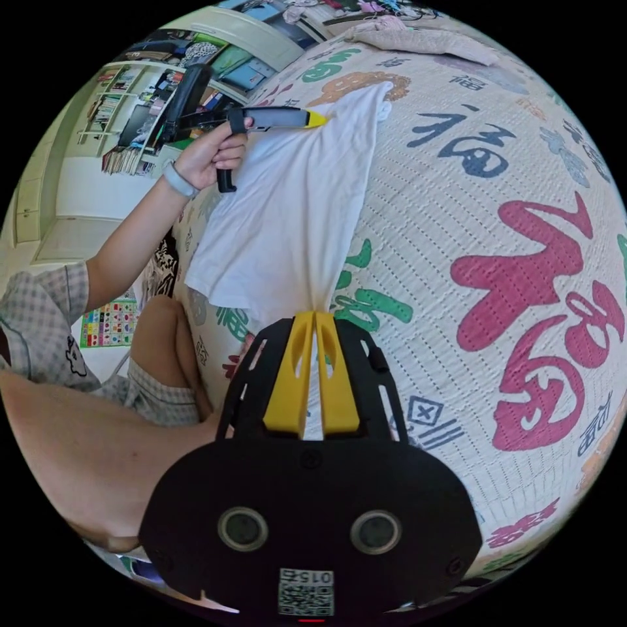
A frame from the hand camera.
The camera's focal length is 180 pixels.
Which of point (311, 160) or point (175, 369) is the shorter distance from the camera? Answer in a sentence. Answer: The nearer to the camera, of point (311, 160) and point (175, 369), is point (311, 160).
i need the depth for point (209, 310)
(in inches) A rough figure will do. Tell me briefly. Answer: Looking through the camera, point (209, 310) is about 12 inches away.
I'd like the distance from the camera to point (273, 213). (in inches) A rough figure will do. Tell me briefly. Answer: The depth at point (273, 213) is 8 inches.
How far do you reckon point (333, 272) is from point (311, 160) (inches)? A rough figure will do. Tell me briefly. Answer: Point (333, 272) and point (311, 160) sit about 5 inches from each other.
